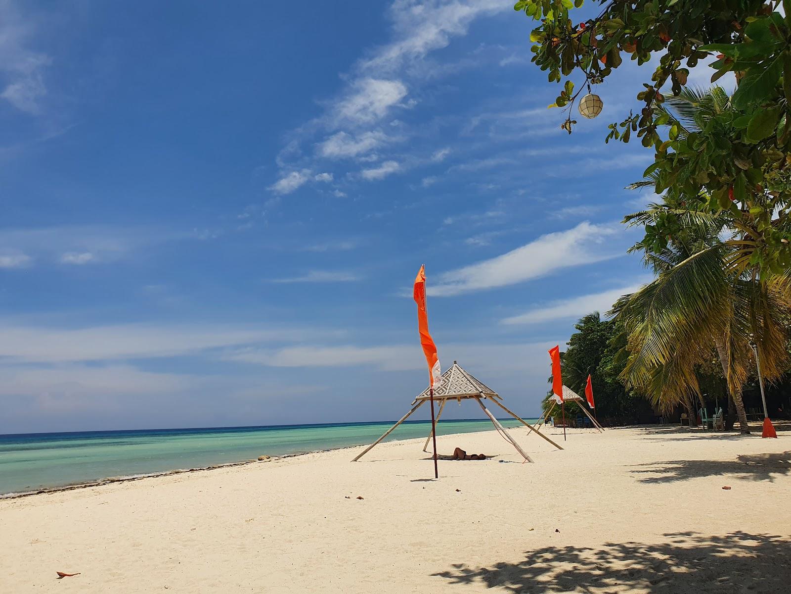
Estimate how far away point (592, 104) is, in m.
4.55
